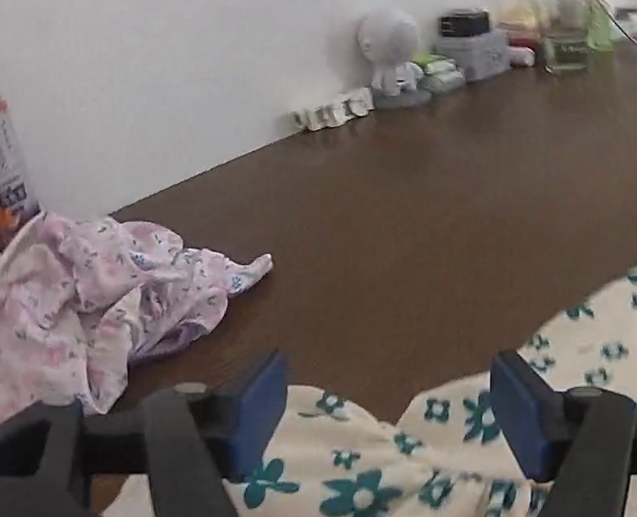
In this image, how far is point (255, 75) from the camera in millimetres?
751

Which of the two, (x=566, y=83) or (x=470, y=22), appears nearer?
(x=566, y=83)

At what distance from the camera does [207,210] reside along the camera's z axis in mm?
620

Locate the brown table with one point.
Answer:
(432, 184)

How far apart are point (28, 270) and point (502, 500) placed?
1.148 ft

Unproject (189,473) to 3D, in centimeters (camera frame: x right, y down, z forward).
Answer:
(-1.8, 2.9, 7.7)

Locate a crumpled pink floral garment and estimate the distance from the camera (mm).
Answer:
(61,306), 393 mm

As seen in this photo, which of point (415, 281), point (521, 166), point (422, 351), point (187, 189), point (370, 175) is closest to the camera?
point (422, 351)

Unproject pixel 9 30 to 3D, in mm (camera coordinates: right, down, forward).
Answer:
(-341, -236, 565)

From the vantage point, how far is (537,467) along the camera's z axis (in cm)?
9.4

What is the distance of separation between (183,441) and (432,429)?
0.735ft

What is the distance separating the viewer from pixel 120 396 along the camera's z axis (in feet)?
1.213

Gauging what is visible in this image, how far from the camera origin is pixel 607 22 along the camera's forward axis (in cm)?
87.8

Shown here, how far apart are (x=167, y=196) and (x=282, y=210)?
0.590 ft

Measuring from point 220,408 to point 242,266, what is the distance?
362mm

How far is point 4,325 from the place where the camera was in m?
0.358

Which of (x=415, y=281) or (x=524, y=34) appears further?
(x=524, y=34)

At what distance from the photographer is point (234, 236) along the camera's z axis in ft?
1.809

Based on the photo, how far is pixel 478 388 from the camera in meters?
0.304
